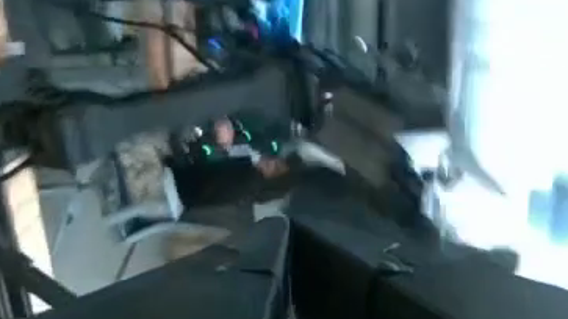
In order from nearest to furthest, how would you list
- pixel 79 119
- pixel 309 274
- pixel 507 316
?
pixel 507 316 → pixel 309 274 → pixel 79 119

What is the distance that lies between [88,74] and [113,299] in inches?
124.07

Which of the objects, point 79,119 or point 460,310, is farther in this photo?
point 79,119

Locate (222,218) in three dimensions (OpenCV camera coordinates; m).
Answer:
(-0.276, 0.260, 2.248)

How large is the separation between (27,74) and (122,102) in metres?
0.177

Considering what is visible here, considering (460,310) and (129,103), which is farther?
(129,103)

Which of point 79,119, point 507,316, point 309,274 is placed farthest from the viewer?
point 79,119

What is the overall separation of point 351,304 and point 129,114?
55.2 cm

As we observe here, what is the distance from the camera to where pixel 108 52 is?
2999 millimetres

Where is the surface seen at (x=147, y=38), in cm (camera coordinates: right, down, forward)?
(-46.8, -41.5, 170.1)

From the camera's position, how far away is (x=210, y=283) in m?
0.063

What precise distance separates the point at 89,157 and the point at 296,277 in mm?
543

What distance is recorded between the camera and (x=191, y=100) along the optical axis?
1.935 feet

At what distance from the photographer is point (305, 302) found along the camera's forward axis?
9.5 centimetres

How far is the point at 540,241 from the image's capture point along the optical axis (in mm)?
3048

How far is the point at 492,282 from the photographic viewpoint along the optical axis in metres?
0.066

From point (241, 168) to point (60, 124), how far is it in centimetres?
159.3

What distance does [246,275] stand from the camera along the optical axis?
0.225ft

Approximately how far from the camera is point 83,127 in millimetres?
565

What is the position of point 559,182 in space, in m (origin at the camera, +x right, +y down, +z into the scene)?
(1.492, 0.123, 2.883)

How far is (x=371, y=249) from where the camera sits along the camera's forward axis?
8.2 centimetres

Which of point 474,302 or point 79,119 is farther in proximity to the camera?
point 79,119

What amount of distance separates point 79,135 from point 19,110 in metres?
0.070
